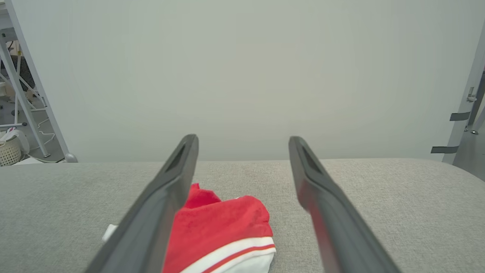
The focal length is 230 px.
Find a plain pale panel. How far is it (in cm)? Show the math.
Location: (240, 48)
Endpoints: (32, 57), (473, 57)
Span in pixels = 473 - 32 = 441 px
True span ≈ 109.4 cm
Distance = focal length * true span / span in pixels = 230 * 109.4 / 441 = 57.1 cm
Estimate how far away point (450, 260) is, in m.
0.225
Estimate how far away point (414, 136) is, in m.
0.550
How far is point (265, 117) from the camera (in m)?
0.581
